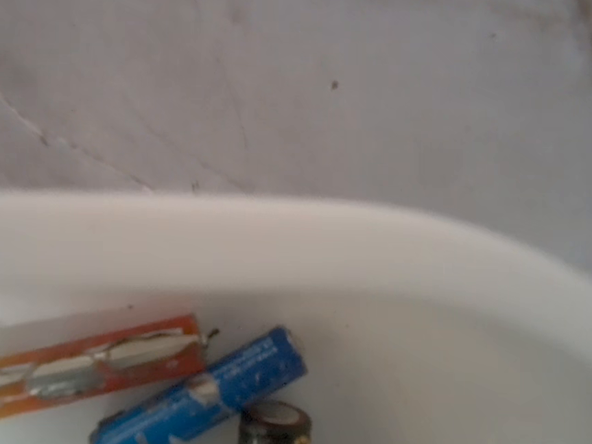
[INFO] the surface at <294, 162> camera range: 99 mm
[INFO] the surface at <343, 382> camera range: 100 mm
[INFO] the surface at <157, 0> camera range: 93 mm
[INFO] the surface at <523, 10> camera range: 113 mm
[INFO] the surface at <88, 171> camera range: 88 mm
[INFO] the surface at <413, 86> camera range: 106 mm
